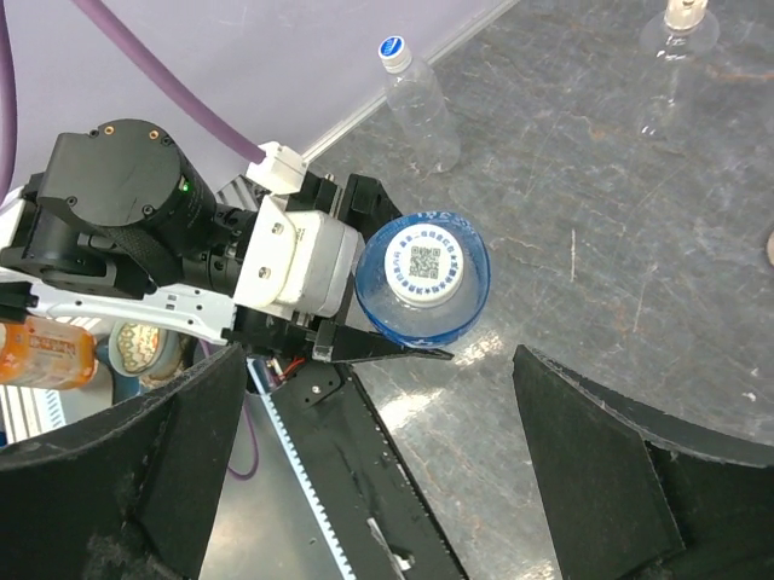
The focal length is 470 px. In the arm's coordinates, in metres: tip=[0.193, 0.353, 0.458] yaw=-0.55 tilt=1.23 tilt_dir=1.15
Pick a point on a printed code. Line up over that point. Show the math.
Printed code: pixel (426, 259)
Going straight down, the gripper lands at: (512, 431)
Gap right in the image ≈ 0.012 m, after correcting for the viewing angle (in raw pixels, the point is left of the landing spot)
Gap up in the image ≈ 0.039 m
Image right, in the arm's axes = (cos(yaw), sin(yaw)) = (cos(-0.55), sin(-0.55)) = (0.853, -0.523)
Image up, in the arm's axes = (-sin(yaw), cos(yaw)) = (0.523, 0.853)
Move = gap right × image right + gap up × image up = 0.012 × (0.853, -0.523) + 0.039 × (0.523, 0.853) = (0.031, 0.027) m
New position = tip + move = (0.193, 0.353) + (0.031, 0.027) = (0.224, 0.380) m
Distance to move = √(0.031² + 0.027²) = 0.041 m
Lined up already (within 0.02 m)? 0.041 ≥ 0.02, so no
